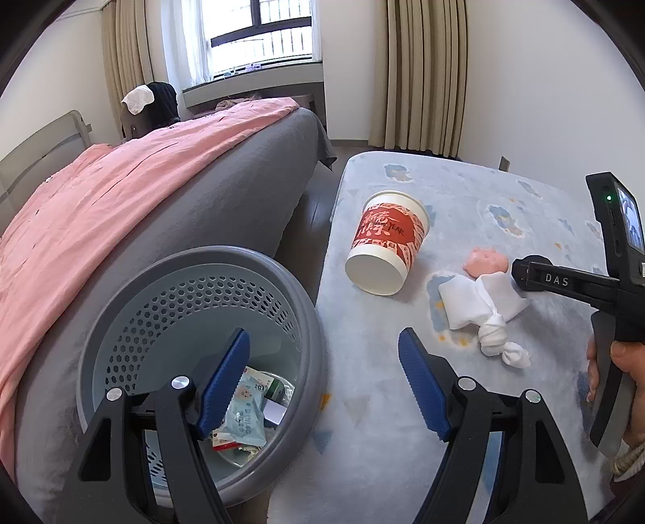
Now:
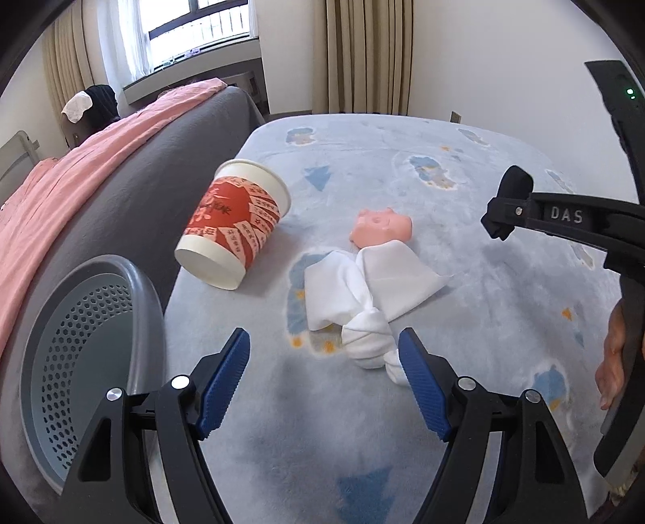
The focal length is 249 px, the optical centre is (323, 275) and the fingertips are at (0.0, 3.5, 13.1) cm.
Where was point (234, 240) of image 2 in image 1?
[407, 256]
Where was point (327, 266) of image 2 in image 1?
[459, 284]
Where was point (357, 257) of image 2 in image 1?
[477, 281]
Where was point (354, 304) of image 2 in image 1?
[488, 309]
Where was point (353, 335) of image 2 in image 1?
[489, 329]
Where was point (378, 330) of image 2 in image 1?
[504, 327]
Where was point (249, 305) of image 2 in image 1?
[401, 309]
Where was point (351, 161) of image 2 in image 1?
[447, 203]
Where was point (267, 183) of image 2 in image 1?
[420, 215]
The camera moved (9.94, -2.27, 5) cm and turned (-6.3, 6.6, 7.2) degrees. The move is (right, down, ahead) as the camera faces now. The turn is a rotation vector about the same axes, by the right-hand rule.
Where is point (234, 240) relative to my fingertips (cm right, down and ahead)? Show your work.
Match in image 1: (407, 256)
Lens distortion: small
With the camera's turn undone = (407, 256) rotated by (6.3, -6.6, -7.2) degrees = (373, 221)
Disparity in x = 373 - 234 = 139 px
Pixels from centre = 373 - 323 = 50 px
Depth = (focal length × move right - pixels from centre × move ahead) / disparity = (249 × 9.94 - 50 × 5) / 139 = (2475.06 - 250) / 139 = 2225.06 / 139 = 16.0 cm
Right of the camera ≈ -6.0 cm
Down from the camera ≈ -2.3 cm
From the fingertips = (right, down, depth) - fingertips = (-6.0, -2.3, 16.0) - (0.0, 3.5, 13.1) = (-6.0, -5.8, 2.9) cm
Between the fingers? no
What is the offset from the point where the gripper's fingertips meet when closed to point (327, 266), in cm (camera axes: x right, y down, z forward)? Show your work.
Match in image 1: (459, 284)
Lens distortion: too large to triangulate
Depth ≈ 17.3 cm
Right of the camera = (x - centre x) × depth / focal length = (327 - 323) × 17.3 / 249 = 0.3 cm
Down from the camera = (y - centre y) × depth / focal length = (266 - 275) × 17.3 / 249 = -0.6 cm
From the fingertips = (right, down, depth) - fingertips = (0.3, -0.6, 17.3) - (0.0, 3.5, 13.1) = (0.3, -4.1, 4.2) cm
Between the fingers? no
